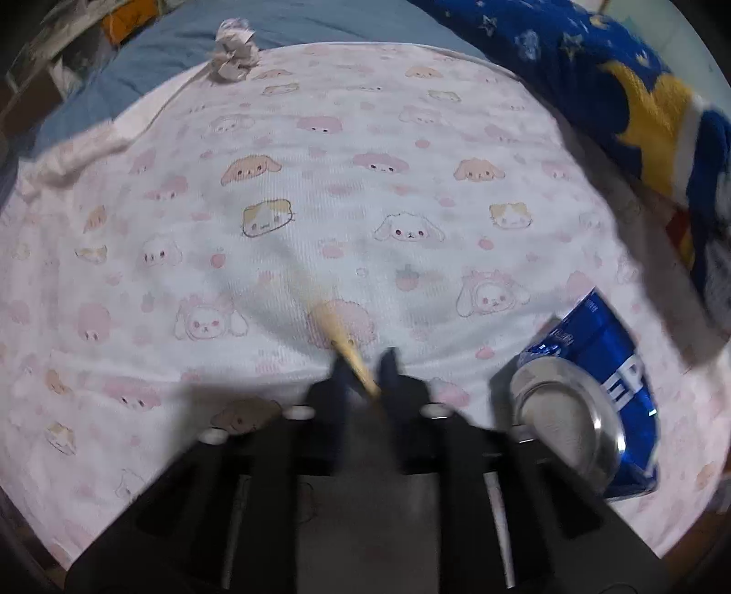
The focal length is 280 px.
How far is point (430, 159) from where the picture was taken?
15.1 centimetres

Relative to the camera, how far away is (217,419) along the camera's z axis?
3.57 inches

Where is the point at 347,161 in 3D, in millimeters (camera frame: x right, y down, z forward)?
(-9, -73, 143)

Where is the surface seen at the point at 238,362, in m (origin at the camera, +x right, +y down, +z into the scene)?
(-0.050, 0.026, 0.101)

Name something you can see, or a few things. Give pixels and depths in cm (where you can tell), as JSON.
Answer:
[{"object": "thin wooden stick", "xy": [336, 327]}, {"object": "white animal-print blanket", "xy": [365, 160], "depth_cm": 14.4}, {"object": "crushed blue Pepsi can", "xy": [607, 347]}]

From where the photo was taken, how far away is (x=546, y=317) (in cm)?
11.8

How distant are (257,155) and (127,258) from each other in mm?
95

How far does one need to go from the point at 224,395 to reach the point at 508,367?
118 mm

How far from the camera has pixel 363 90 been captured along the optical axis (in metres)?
0.173

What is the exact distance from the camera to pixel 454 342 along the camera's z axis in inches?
4.37

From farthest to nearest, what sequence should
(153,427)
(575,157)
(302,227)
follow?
1. (575,157)
2. (302,227)
3. (153,427)

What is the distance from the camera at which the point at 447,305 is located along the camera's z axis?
117 mm

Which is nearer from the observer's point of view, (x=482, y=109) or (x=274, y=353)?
(x=274, y=353)

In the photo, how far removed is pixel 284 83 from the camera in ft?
0.558

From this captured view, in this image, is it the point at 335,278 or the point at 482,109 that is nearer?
the point at 335,278

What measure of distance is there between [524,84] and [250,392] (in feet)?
1.276

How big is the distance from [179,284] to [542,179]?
23.1 centimetres

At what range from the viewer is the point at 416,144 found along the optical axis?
15.5 centimetres
